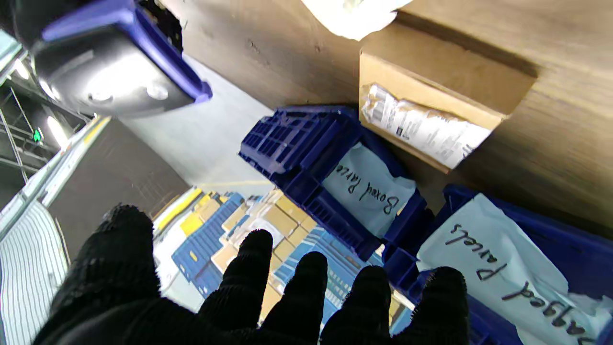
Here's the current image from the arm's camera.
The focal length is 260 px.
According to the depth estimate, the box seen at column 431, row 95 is 18 cm from the camera.
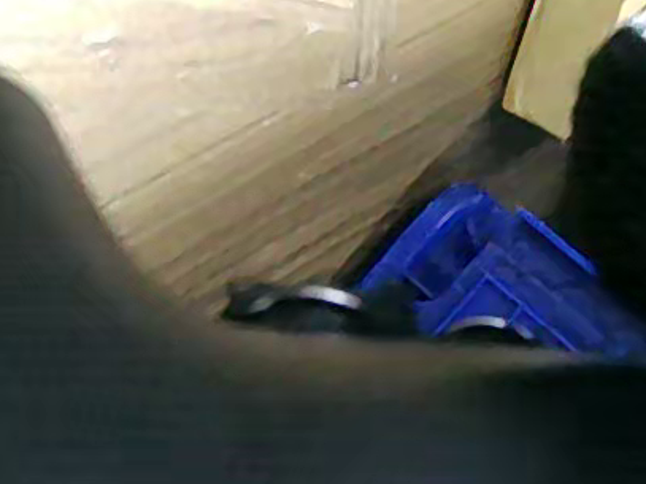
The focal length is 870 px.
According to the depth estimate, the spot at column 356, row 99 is 25 cm from the camera.
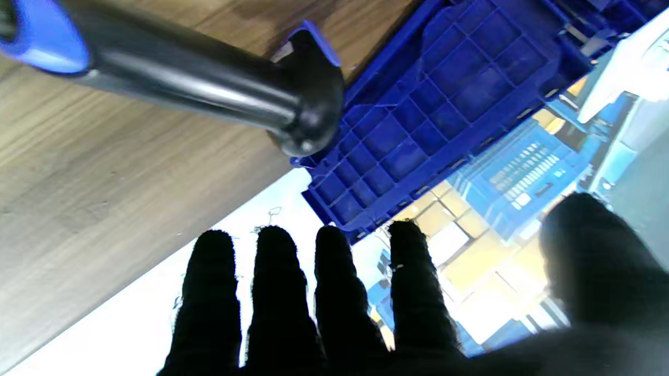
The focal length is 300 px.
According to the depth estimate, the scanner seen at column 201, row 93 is 12 cm from the camera.
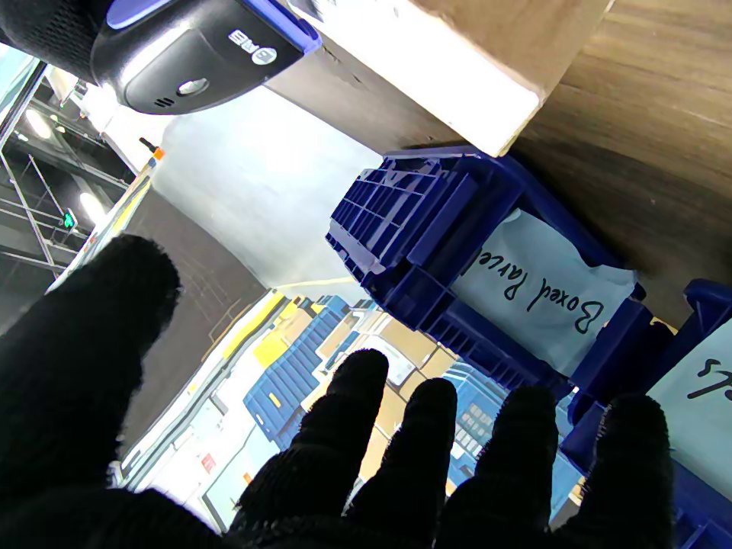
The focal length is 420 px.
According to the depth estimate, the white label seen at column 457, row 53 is 14 cm from the camera.
